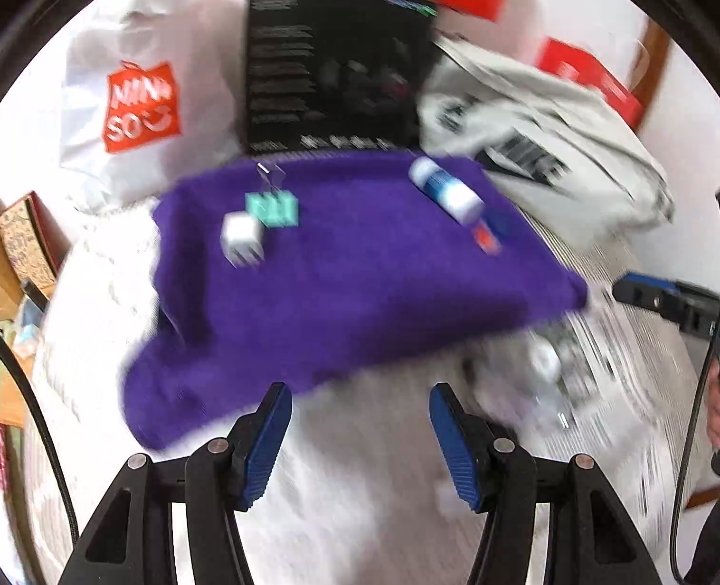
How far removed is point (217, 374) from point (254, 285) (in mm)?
86

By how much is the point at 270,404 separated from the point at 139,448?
125 millimetres

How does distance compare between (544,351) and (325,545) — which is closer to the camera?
(325,545)

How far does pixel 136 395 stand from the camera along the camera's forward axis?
0.378 ft

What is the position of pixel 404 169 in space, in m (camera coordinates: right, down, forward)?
(0.049, -0.137, 0.301)

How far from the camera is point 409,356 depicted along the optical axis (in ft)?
0.610

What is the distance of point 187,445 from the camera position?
0.134m

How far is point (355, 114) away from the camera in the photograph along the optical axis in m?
0.310

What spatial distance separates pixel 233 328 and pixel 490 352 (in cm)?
18.7

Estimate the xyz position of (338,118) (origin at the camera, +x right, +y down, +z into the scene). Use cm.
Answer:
(-2.6, -21.4, 31.1)

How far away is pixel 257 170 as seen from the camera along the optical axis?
0.829 feet

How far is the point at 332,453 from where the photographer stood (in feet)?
0.487

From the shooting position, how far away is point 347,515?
0.413ft

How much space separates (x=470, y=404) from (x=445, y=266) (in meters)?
0.119

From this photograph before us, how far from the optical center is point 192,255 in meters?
0.203

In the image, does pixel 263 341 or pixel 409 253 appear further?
pixel 409 253

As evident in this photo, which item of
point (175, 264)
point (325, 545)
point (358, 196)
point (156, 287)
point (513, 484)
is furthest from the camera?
point (358, 196)

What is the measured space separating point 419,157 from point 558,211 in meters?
0.189

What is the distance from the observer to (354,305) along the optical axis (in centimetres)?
20.6

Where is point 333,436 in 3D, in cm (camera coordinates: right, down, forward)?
(-1.6, 8.3, 15.5)

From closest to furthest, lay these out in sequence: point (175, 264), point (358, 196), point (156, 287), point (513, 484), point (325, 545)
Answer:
point (513, 484) < point (325, 545) < point (156, 287) < point (175, 264) < point (358, 196)

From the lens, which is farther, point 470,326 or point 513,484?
point 470,326

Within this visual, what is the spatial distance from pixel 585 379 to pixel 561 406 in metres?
0.047
